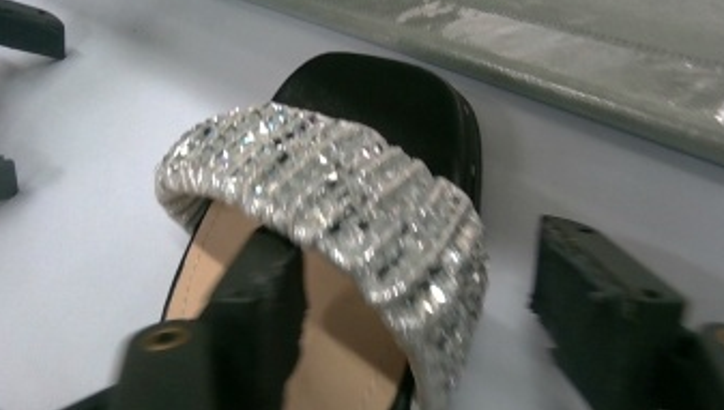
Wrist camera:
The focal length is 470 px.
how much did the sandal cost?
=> i can't tell the price of the sandal from a photo.
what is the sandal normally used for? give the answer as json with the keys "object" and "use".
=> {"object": "sandal", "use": "worn on the foot"}
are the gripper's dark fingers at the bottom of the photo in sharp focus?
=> no, they're blurry
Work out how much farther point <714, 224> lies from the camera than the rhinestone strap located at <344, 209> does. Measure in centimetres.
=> 2.6
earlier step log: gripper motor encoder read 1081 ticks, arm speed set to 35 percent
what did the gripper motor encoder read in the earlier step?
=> the gripper motor encoder read 1081 ticks.
